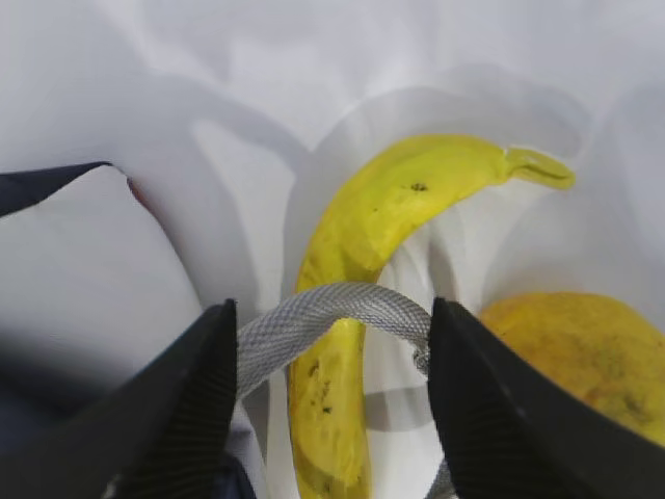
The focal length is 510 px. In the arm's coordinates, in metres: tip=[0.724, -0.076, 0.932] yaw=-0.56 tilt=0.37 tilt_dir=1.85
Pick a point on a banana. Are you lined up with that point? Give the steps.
Banana: pixel (358, 239)
Spot straight below the gripper: (375, 270)
Error right in the picture ≈ -0.007 m
Error up in the picture ≈ 0.011 m
Picture right, in the arm's axes = (cos(yaw), sin(yaw)) = (cos(-0.56), sin(-0.56)) = (0.847, -0.531)
Picture up, in the arm's axes = (-sin(yaw), cos(yaw)) = (0.531, 0.847)
Move = error right × picture right + error up × picture up = -0.007 × (0.847, -0.531) + 0.011 × (0.531, 0.847) = (0.000, 0.013) m
New position = tip + move = (0.724, -0.076) + (0.000, 0.013) = (0.724, -0.063) m
Length of the move = √(0.000² + 0.013²) = 0.013 m
Lined up (within 0.02 m)? 0.013 < 0.02, so yes
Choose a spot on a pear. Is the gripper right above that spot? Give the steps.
Pear: pixel (582, 355)
Spot straight below the gripper: (375, 270)
Error right in the picture ≈ 0.067 m
Error up in the picture ≈ -0.023 m
Picture right, in the arm's axes = (cos(yaw), sin(yaw)) = (cos(-0.56), sin(-0.56)) = (0.847, -0.531)
Picture up, in the arm's axes = (-sin(yaw), cos(yaw)) = (0.531, 0.847)
Move = error right × picture right + error up × picture up = 0.067 × (0.847, -0.531) + (-0.023) × (0.531, 0.847) = (0.045, -0.055) m
New position = tip + move = (0.724, -0.076) + (0.045, -0.055) = (0.769, -0.131) m
Length of the move = √(0.045² + (-0.055)²) = 0.071 m
Lined up (within 0.02 m)? 0.071 ≥ 0.02, so no
